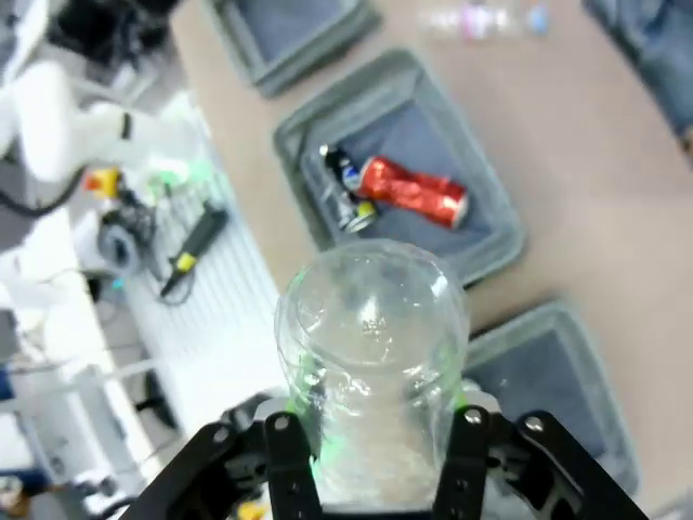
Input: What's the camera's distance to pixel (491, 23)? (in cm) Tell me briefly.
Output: Maybe 40.7 cm.
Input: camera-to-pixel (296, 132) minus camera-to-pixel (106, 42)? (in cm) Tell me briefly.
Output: My estimate is -148.0 cm.
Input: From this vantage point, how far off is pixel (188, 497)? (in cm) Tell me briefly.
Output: Around 8.8 cm.
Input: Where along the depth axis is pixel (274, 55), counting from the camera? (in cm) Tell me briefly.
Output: 56.8 cm from the camera.
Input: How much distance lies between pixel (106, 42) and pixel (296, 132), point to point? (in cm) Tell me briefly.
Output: ~248.8 cm
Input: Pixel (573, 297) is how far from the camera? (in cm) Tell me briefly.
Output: Pixel (573, 297) sits about 42.7 cm away.
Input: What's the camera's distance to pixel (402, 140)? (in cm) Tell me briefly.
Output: It's roughly 49.6 cm from the lens.
